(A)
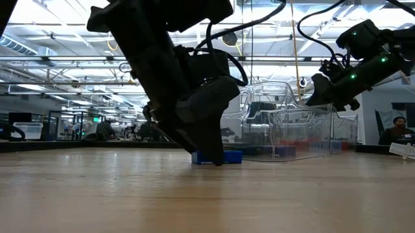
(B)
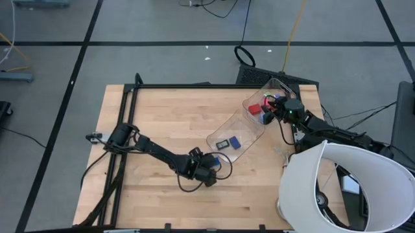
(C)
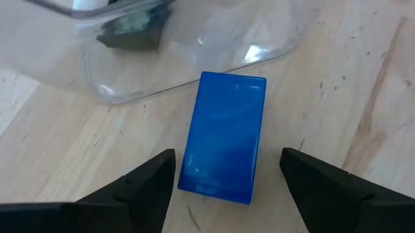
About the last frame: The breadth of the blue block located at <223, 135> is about 3.4 cm.
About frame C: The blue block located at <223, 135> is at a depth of 10.3 cm.
